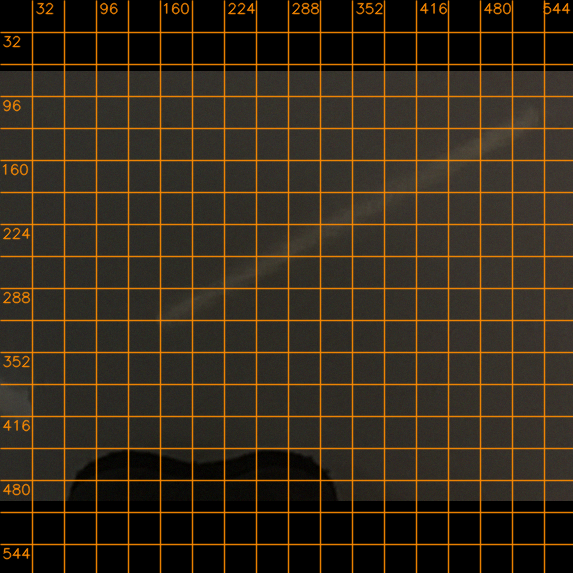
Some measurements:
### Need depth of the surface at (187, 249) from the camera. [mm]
108 mm

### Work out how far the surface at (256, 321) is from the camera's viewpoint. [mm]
107 mm

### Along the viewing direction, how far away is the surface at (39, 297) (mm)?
99 mm

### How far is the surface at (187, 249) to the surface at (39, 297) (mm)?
27 mm

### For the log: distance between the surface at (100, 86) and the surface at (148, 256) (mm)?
32 mm

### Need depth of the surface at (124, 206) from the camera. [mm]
105 mm

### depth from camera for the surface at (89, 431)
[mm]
98 mm

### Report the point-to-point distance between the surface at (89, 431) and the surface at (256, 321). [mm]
34 mm

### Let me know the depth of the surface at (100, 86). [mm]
105 mm

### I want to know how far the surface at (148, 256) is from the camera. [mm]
105 mm

